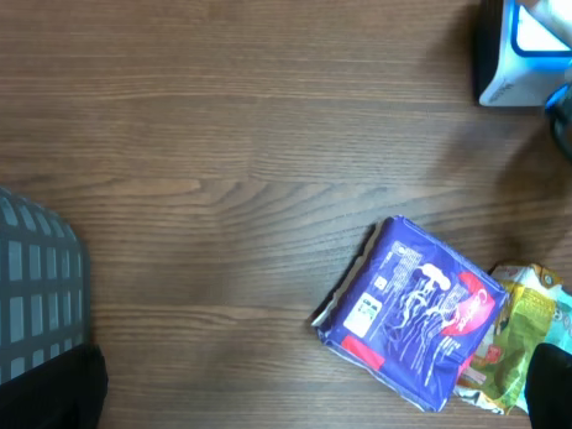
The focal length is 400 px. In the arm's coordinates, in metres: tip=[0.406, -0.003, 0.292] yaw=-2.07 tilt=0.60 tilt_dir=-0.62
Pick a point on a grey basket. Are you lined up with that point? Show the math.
Grey basket: at (1, 310)
Going straight down, the gripper lands at: (285, 300)
Gap right in the picture ~ -0.166 m
Gap up in the picture ~ 0.001 m
Picture right, in the arm's axes = (cos(yaw), sin(yaw)) = (cos(-2.07), sin(-2.07)) = (-0.479, -0.878)
Picture up, in the arm's axes = (-sin(yaw), cos(yaw)) = (0.878, -0.479)
Move = gap right * picture right + gap up * picture up = -0.166 * (-0.479, -0.878) + 0.001 * (0.878, -0.479) = (0.080, 0.145) m
Target = tip + move = (0.406, -0.003) + (0.080, 0.145) = (0.486, 0.142) m
Length of the move = sqrt(0.080**2 + 0.145**2) = 0.166 m
Lined up (within 0.02 m)? 0.166 >= 0.02, so no
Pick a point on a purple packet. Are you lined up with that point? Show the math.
Purple packet: at (404, 319)
Going straight down, the gripper lands at: (285, 300)
Gap right in the picture ~ 0.100 m
Gap up in the picture ~ -0.014 m
Picture right, in the arm's axes = (cos(yaw), sin(yaw)) = (cos(-2.07), sin(-2.07)) = (-0.479, -0.878)
Picture up, in the arm's axes = (-sin(yaw), cos(yaw)) = (0.878, -0.479)
Move = gap right * picture right + gap up * picture up = 0.100 * (-0.479, -0.878) + (-0.014) * (0.878, -0.479) = (-0.060, -0.081) m
Target = tip + move = (0.406, -0.003) + (-0.060, -0.081) = (0.346, -0.084) m
Length of the move = sqrt((-0.060)**2 + (-0.081)**2) = 0.101 m
Lined up (within 0.02 m)? 0.101 >= 0.02, so no
